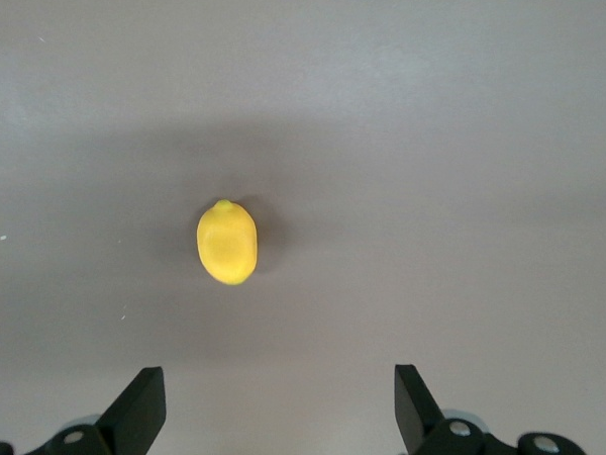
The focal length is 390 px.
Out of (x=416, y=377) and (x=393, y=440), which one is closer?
(x=416, y=377)

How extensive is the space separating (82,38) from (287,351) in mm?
408

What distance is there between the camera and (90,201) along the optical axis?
43.3cm

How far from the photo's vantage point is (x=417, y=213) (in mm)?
436

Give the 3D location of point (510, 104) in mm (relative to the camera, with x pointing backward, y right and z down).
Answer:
(-400, 214, -127)

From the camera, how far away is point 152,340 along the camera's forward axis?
487mm

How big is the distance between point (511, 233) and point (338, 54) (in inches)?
10.83

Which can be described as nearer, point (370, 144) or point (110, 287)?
point (370, 144)

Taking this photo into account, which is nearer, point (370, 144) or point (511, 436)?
point (370, 144)

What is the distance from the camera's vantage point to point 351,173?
0.422 meters

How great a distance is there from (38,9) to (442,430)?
478mm

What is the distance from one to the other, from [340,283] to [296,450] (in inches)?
10.34

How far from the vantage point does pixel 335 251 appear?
0.450 m

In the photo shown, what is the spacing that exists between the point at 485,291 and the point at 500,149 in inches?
6.63

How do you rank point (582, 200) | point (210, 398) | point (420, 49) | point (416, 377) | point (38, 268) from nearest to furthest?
point (416, 377)
point (420, 49)
point (582, 200)
point (38, 268)
point (210, 398)

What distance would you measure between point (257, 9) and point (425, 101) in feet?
0.622

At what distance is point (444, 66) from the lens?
38.9 cm

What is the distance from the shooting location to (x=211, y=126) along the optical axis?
1.339ft

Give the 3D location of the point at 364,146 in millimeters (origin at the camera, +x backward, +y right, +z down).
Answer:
(-413, 65, -86)

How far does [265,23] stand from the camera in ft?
1.241

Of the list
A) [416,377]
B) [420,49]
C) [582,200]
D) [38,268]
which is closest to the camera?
[416,377]

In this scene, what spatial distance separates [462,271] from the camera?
0.457 meters

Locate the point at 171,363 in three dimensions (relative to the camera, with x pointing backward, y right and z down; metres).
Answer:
(-0.497, -0.168, 0.174)
